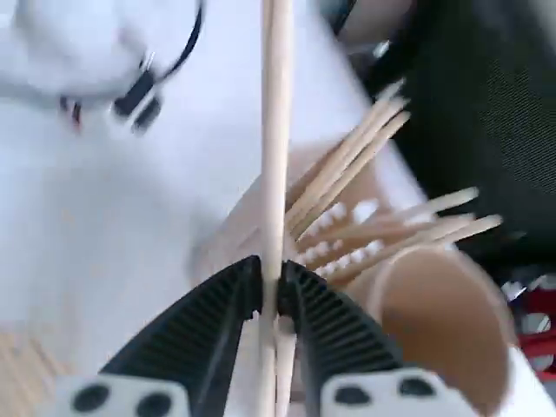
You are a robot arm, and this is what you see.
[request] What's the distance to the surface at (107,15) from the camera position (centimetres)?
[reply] 29.9
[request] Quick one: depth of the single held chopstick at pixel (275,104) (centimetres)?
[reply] 11.1
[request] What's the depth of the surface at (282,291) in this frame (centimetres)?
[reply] 12.7
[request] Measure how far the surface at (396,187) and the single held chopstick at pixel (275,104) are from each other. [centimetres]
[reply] 34.4
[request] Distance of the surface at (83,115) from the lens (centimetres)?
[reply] 27.9
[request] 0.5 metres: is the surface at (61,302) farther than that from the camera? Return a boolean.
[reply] false
